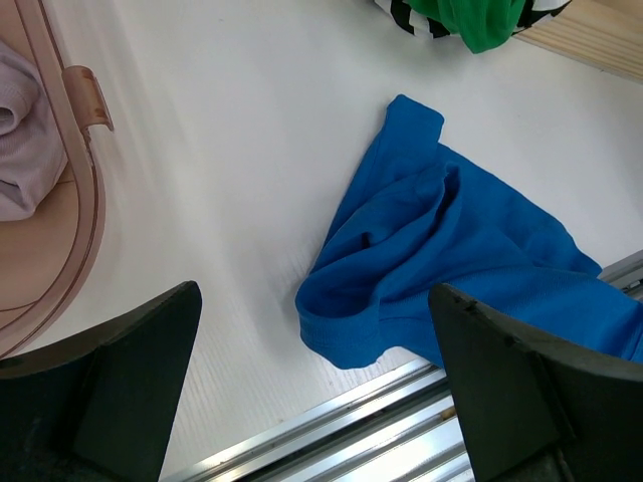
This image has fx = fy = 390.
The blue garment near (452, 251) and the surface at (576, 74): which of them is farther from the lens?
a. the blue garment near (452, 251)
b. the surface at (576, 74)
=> b. the surface at (576, 74)
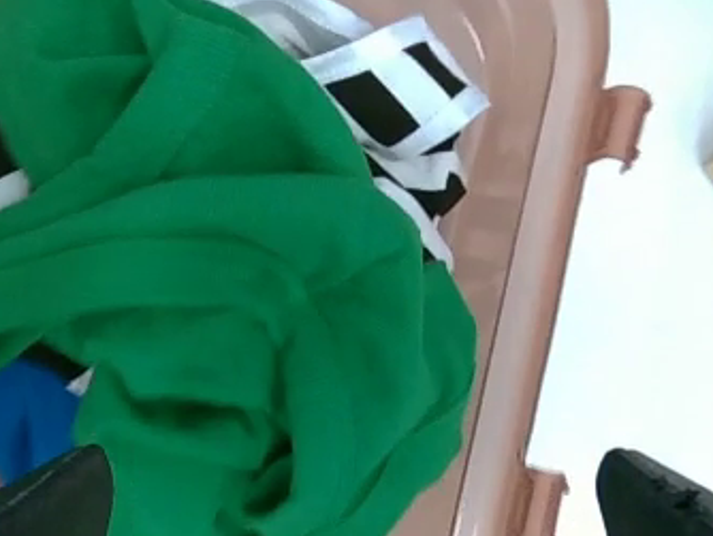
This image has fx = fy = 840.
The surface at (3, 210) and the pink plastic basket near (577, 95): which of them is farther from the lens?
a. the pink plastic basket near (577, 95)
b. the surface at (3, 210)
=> a. the pink plastic basket near (577, 95)
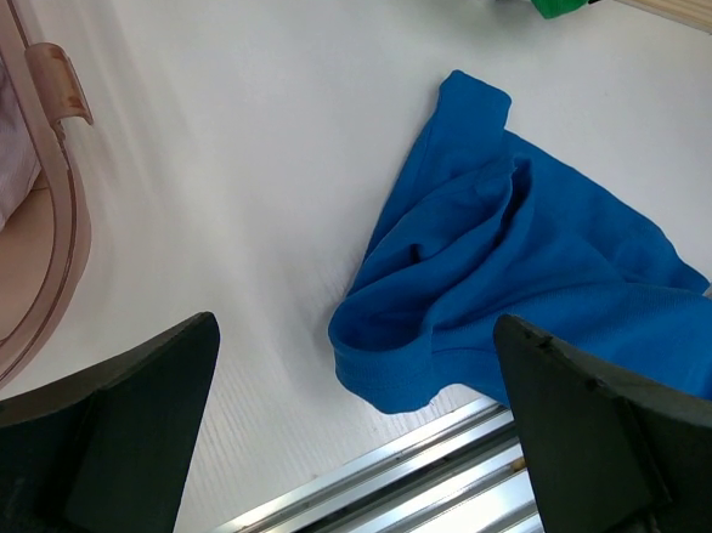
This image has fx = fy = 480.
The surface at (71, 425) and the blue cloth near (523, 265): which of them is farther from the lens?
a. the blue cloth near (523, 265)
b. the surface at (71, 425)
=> a. the blue cloth near (523, 265)
